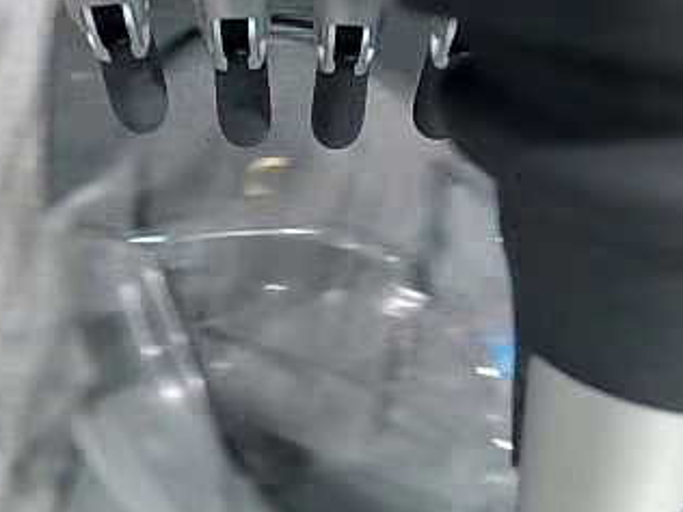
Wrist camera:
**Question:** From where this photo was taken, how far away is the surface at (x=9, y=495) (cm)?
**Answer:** approximately 64.8 centimetres

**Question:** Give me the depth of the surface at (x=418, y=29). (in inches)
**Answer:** approximately 10.1 inches

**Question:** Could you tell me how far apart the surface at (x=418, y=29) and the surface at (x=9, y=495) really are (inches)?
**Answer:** approximately 24.3 inches

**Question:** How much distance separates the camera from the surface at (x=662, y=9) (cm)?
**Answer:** approximately 5.2 centimetres

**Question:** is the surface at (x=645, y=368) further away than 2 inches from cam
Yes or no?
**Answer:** yes

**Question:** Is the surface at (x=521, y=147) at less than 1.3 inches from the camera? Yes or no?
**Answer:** no

